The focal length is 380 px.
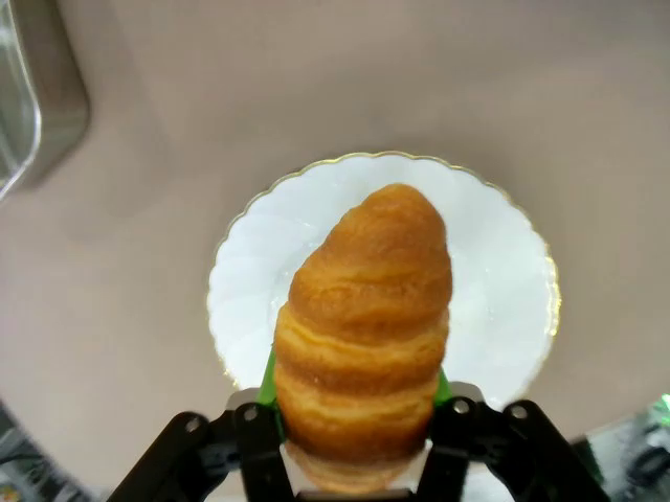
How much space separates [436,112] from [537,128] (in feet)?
0.189

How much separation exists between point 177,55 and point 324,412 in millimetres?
199

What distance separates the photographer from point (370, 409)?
96mm

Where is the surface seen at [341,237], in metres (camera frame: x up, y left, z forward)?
(0.006, -0.002, 0.103)

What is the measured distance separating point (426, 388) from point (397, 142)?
0.436 ft

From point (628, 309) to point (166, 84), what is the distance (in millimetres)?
340

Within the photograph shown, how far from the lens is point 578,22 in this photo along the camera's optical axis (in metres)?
0.144

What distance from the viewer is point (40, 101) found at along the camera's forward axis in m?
0.147

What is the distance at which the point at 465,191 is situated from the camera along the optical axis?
18.3 centimetres

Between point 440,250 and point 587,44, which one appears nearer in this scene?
point 440,250

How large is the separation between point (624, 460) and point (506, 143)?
2.234 ft

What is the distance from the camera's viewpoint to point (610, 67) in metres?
0.151

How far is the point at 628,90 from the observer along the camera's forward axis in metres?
0.154

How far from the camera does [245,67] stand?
0.594 ft

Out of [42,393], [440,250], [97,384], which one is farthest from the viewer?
[42,393]

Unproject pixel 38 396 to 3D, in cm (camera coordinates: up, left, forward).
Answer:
(-17.9, 38.6, 35.6)

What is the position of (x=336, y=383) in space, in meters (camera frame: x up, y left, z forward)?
(-0.033, 0.000, 0.097)

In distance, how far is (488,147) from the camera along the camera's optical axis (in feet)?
0.605

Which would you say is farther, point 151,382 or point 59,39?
point 151,382

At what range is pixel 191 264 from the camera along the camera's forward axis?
0.782ft

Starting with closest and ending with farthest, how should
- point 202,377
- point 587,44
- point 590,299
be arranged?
point 587,44 → point 590,299 → point 202,377

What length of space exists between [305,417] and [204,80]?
7.11 inches
